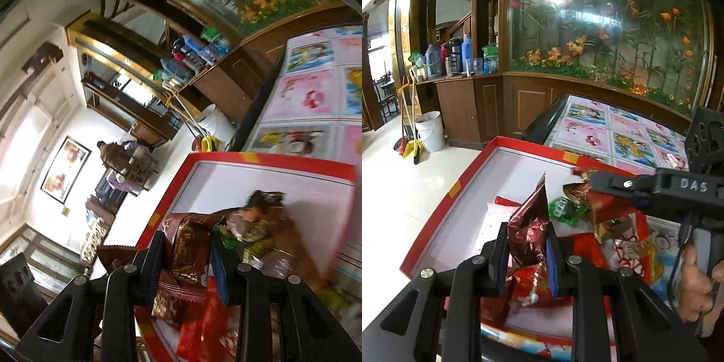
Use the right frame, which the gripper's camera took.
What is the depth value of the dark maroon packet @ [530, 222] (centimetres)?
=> about 10.8 centimetres
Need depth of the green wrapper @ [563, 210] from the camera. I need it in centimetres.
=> about 20.4 centimetres
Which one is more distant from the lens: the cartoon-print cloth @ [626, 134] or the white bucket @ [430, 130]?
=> the white bucket
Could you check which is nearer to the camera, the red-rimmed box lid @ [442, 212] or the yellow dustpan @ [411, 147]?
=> the red-rimmed box lid
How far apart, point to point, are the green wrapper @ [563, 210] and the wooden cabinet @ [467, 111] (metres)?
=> about 1.456 metres
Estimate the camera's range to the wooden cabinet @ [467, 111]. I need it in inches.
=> about 51.9 inches
